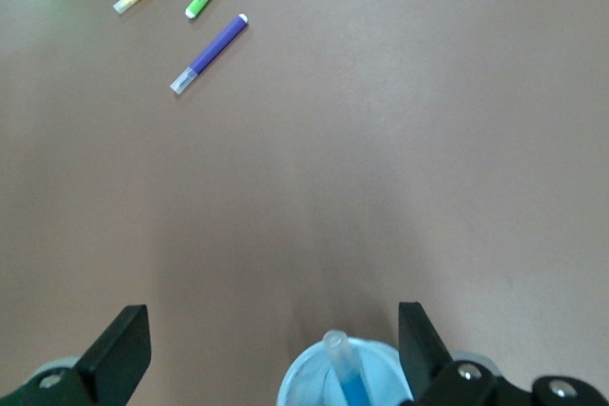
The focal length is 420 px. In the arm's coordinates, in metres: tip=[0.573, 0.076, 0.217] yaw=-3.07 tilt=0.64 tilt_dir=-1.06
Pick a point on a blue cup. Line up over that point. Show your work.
Blue cup: pixel (382, 363)
Where the gripper would land: (367, 336)
Error right in the picture ≈ 0.021 m
Error up in the picture ≈ -0.021 m
Picture right, in the arm's axes = (cos(yaw), sin(yaw)) = (cos(-3.07), sin(-3.07)) = (-0.997, -0.072)
Picture up, in the arm's axes = (-sin(yaw), cos(yaw)) = (0.072, -0.997)
Move = error right * picture right + error up * picture up = 0.021 * (-0.997, -0.072) + (-0.021) * (0.072, -0.997) = (-0.022, 0.019) m
Target = tip + move = (0.573, 0.076) + (-0.022, 0.019) = (0.551, 0.095) m
Distance to move = sqrt((-0.022)^2 + 0.019^2) = 0.029 m
Lined up already (within 0.02 m)? 0.029 >= 0.02, so no
